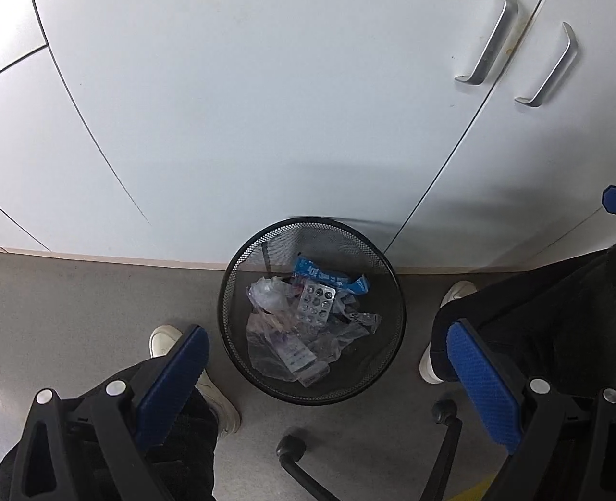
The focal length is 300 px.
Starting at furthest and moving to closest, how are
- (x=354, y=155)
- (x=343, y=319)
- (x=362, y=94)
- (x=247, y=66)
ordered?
(x=343, y=319) > (x=354, y=155) > (x=362, y=94) > (x=247, y=66)

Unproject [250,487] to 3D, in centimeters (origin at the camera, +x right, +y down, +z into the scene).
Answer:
(-13.9, 52.9, 49.4)

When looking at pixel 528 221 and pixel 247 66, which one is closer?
pixel 247 66

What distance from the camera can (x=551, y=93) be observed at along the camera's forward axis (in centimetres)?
19.1

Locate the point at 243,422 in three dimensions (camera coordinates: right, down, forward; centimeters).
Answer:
(-14.7, 37.5, 55.6)

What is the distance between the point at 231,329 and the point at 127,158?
0.869 ft

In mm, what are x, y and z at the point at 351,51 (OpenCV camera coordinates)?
(32, -156, 191)

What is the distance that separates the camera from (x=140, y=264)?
65.3 cm

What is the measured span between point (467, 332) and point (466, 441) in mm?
720

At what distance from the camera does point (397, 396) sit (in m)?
0.599

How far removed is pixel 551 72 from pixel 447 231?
1.141 ft

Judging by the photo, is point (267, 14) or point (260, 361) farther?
point (260, 361)

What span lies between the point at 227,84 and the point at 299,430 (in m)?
0.634

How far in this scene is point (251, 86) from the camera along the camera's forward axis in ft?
0.731

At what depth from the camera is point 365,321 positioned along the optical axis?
0.459m

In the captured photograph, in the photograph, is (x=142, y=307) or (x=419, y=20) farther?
(x=142, y=307)

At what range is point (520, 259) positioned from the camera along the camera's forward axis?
631 mm

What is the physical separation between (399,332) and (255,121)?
13.13 inches

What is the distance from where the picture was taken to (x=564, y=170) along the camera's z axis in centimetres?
29.8

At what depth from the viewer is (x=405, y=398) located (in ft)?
1.961

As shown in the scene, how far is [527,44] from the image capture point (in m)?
0.151

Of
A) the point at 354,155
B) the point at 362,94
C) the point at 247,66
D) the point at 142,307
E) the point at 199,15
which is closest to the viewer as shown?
the point at 199,15

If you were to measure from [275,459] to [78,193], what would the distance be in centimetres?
63.4
